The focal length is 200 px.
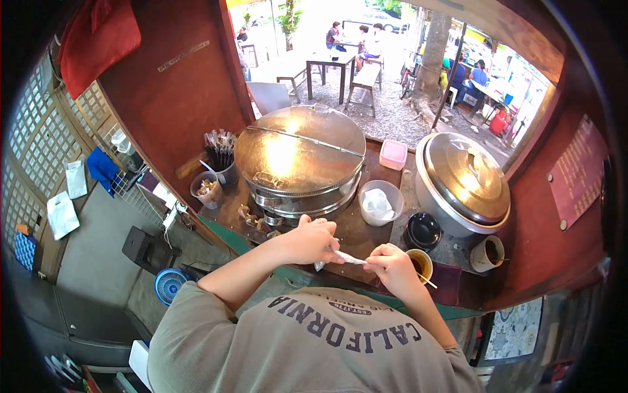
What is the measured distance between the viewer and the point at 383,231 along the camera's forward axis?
2.087ft

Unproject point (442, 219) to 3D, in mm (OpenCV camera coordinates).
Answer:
(417, 42, 548)

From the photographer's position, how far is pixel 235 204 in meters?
0.711

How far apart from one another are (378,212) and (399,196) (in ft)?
0.291

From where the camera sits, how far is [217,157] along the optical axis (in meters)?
0.686

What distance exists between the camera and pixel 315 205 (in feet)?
2.038

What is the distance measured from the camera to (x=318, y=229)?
37.2 centimetres

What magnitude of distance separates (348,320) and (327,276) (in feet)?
1.187

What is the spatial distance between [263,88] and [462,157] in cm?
79.2

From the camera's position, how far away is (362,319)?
0.836ft

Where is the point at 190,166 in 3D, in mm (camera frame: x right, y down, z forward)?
(-432, -142, 615)

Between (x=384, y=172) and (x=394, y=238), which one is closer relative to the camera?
(x=394, y=238)

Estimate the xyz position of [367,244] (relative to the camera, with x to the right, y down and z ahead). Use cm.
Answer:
(17.2, 11.8, 60.2)

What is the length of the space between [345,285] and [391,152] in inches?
20.78

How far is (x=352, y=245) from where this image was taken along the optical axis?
0.601 meters

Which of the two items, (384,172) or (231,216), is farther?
(384,172)

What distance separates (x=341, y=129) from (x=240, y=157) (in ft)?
1.055

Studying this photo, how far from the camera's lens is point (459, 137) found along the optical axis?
0.597 metres

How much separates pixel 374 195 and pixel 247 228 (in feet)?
1.452

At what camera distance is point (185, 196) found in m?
0.626
